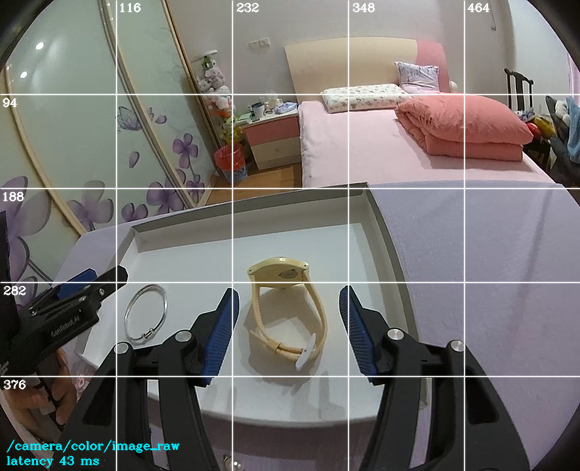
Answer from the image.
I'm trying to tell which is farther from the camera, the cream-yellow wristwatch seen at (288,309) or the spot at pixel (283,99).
The spot at pixel (283,99) is the farther one.
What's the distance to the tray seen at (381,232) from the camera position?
Roughly 0.18 m.
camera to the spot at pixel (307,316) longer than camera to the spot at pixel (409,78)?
No.
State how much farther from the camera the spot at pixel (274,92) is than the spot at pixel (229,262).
That's about 1.46 m.
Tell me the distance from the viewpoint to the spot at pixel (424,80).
It's about 1.28 m away.
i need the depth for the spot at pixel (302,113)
I'd estimate 1.50 m.
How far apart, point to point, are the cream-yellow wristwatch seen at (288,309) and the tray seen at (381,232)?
I get 0.10 m.
